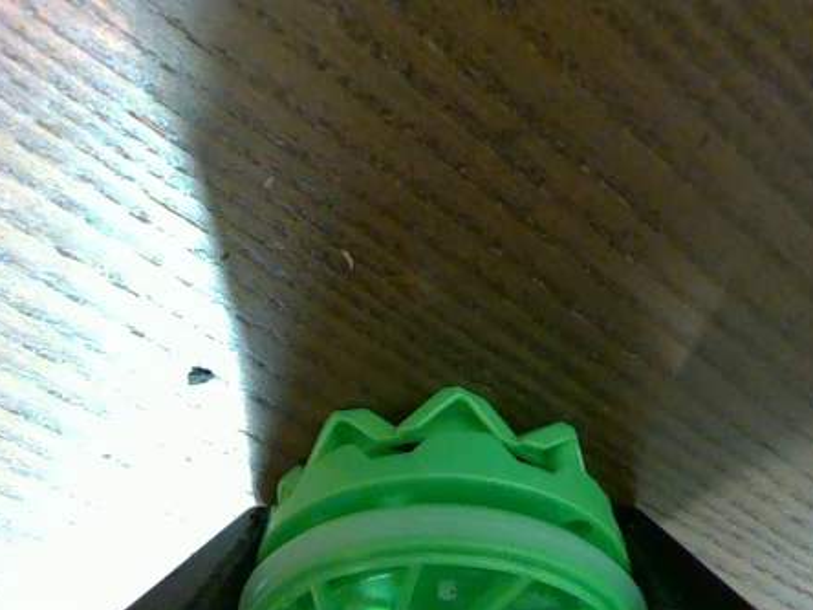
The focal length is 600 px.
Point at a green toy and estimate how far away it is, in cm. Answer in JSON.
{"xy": [442, 552], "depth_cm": 6.6}
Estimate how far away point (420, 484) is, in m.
0.07
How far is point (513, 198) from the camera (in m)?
0.06
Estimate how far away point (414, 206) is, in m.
0.06
